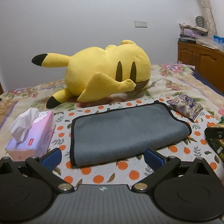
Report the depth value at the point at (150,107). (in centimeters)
It's 41.8 cm away.
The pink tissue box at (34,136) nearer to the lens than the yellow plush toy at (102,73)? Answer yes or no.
yes
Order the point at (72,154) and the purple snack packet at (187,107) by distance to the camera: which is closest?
The point at (72,154) is nearer.
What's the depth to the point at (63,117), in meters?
Roughly 0.420 m.
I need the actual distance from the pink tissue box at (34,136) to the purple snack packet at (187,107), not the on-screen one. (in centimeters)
Best guess: 45.3 cm.
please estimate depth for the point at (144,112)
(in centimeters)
Somewhere near 39.4 cm.
